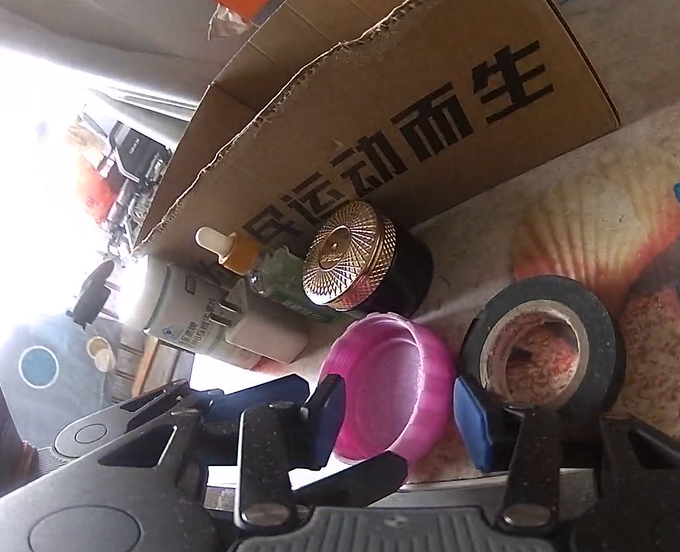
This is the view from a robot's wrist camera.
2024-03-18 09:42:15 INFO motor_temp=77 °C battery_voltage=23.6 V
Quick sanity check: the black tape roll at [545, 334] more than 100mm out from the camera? yes
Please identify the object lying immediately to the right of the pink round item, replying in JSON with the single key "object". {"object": "roll of black tape"}
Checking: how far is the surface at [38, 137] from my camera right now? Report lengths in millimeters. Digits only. 1961
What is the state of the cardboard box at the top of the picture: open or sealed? Open at the top
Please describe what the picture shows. A gripper reaches towards a tabletop holding a pink round lid-like object, a roll of black tape, a jar with a patterned gold lid, several bottles and a cardboard box printed with Chinese characters.
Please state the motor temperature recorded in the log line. The recorded motor temperature is 77 °C.
